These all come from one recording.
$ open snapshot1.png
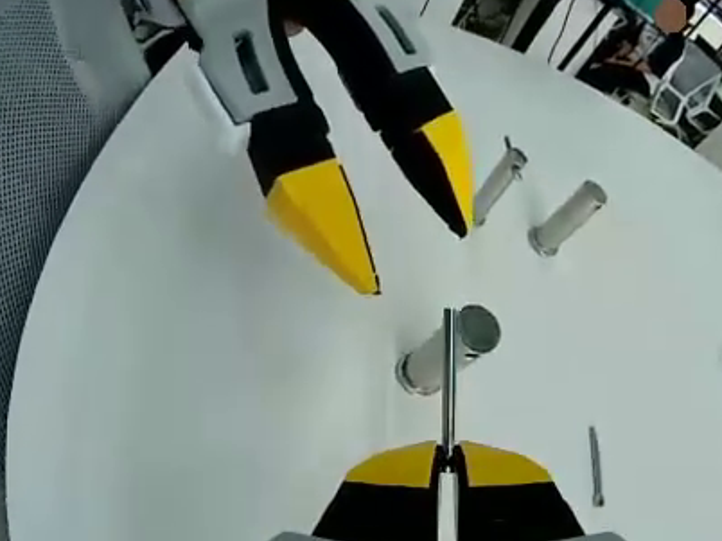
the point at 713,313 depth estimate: 27.9 cm
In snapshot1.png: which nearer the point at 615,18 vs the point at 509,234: The point at 509,234
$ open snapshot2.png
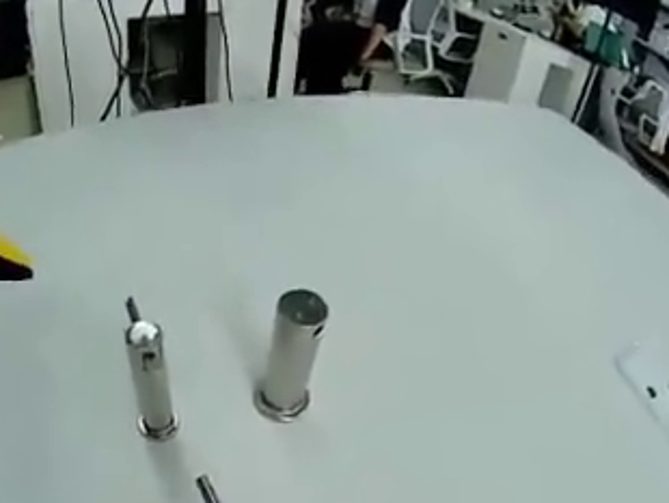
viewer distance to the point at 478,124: 62.3 cm
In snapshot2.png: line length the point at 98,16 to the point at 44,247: 164.7 cm
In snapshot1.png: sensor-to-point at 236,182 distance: 22.3 cm
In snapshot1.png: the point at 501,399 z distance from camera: 18.9 cm
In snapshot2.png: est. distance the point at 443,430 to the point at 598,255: 30.9 cm
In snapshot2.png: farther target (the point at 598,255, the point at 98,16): The point at 98,16
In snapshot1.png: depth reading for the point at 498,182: 21.3 cm
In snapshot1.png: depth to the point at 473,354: 13.4 cm
